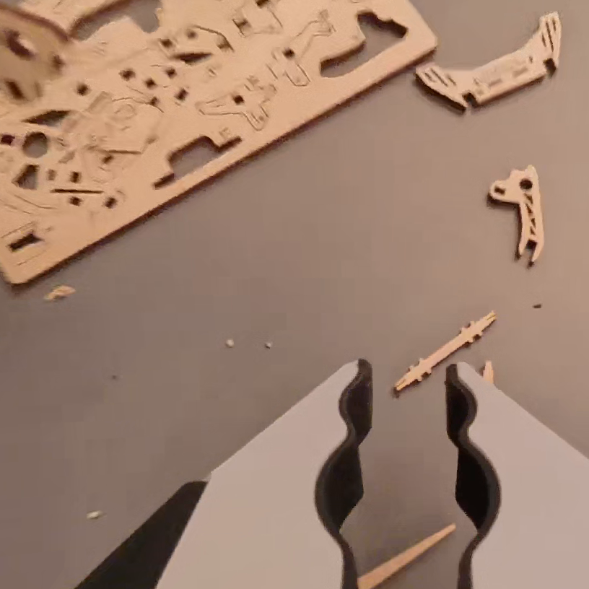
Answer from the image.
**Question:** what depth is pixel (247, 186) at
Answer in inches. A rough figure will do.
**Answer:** Along the camera's viewing axis, pixel (247, 186) is 9 in out.

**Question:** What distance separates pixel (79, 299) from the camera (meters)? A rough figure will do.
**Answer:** Pixel (79, 299) has a depth from the camera of 0.21 m.

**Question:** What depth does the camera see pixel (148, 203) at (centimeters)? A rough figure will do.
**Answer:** In camera coordinates, pixel (148, 203) has a depth of 22 cm.

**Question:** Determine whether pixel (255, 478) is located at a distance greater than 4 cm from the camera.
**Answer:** yes

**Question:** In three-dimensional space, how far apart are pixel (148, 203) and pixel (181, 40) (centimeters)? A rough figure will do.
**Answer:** Measured point to point, pixel (148, 203) and pixel (181, 40) are 6 cm apart.

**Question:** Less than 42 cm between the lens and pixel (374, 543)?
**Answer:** yes

